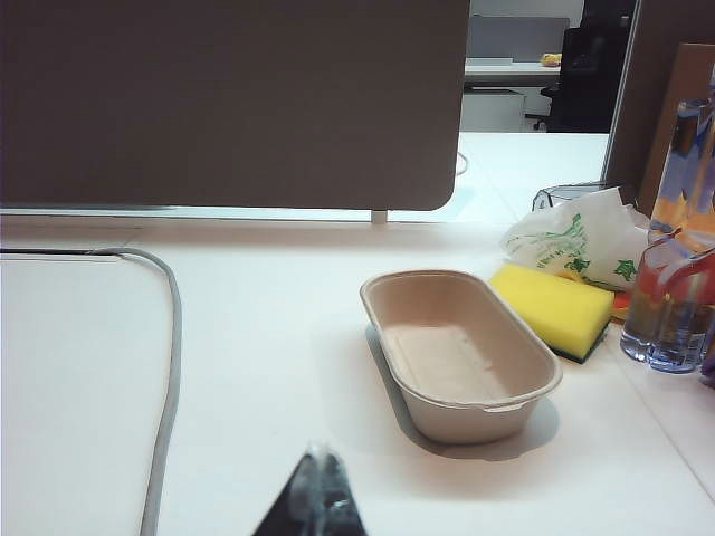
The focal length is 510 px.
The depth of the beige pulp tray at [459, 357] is 16.1 inches.
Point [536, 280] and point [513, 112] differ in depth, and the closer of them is point [536, 280].
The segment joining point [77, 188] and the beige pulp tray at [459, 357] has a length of 22.9 inches.
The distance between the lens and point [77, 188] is 27.5 inches.
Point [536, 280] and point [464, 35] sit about 12.2 inches from each other.
